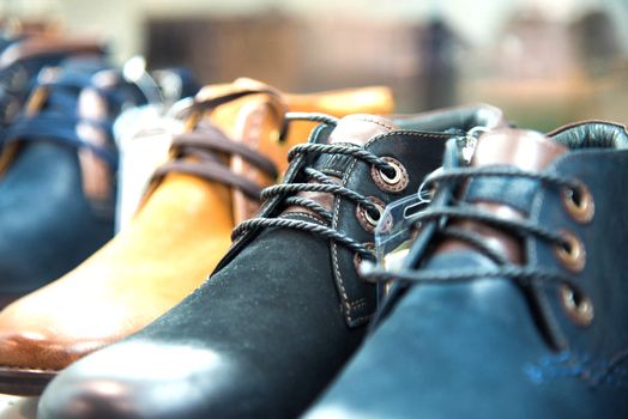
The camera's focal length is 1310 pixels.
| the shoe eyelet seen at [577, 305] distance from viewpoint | 44 centimetres. |
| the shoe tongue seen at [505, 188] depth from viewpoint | 44 centimetres. |
